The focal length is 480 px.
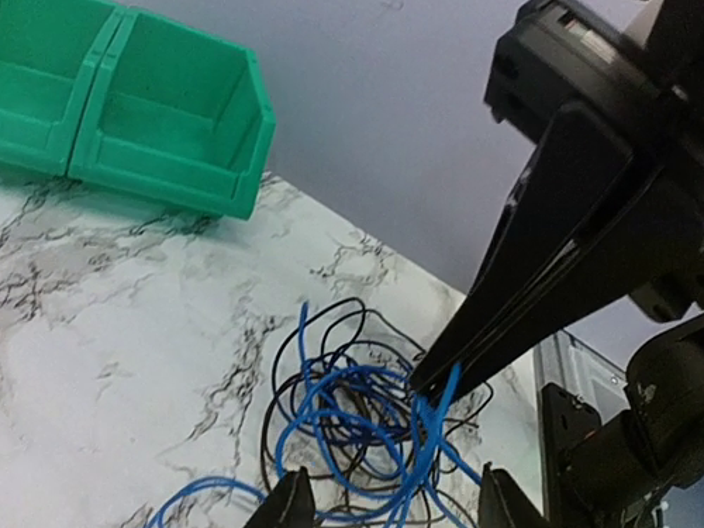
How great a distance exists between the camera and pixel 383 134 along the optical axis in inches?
17.05

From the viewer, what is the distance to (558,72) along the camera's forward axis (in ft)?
0.312

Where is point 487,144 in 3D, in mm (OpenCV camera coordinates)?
(124, -109, 413)

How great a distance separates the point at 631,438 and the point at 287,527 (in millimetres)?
273

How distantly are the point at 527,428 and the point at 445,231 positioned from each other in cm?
21.2

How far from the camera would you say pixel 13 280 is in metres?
0.201

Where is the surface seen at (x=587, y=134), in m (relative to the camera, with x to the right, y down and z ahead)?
(0.051, -0.028, 0.092)

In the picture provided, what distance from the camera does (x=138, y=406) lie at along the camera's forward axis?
197mm

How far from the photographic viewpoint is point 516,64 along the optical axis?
10.5 cm

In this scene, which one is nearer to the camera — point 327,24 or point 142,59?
point 142,59

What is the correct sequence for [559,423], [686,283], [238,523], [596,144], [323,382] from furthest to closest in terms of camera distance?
[559,423] > [323,382] > [238,523] > [686,283] > [596,144]

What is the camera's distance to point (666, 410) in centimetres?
22.0

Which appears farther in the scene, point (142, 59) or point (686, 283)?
point (142, 59)

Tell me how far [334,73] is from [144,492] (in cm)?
37.2

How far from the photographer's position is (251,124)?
0.314 meters

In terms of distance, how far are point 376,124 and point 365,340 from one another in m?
0.217

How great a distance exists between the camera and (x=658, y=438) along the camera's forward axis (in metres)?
0.220

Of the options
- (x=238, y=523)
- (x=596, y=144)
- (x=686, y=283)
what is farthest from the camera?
(x=238, y=523)

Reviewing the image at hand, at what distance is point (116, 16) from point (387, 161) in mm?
276

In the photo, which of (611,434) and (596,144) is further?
(611,434)

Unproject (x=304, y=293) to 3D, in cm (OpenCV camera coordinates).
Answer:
(-3.1, 2.0, 31.6)

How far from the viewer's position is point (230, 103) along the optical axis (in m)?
0.376

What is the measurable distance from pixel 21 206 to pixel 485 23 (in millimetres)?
377
